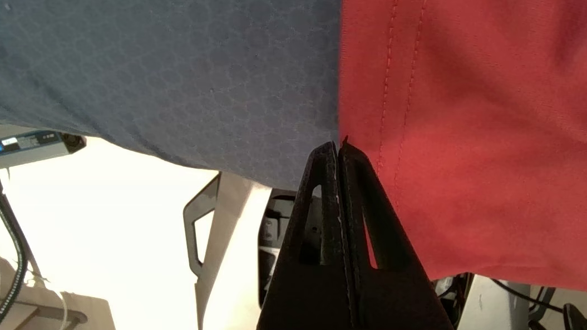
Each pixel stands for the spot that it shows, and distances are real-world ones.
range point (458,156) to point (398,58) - 4 centimetres
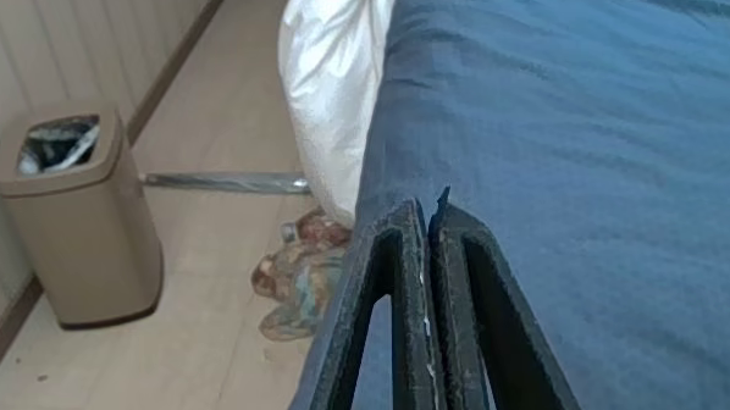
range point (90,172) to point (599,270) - 85 centimetres
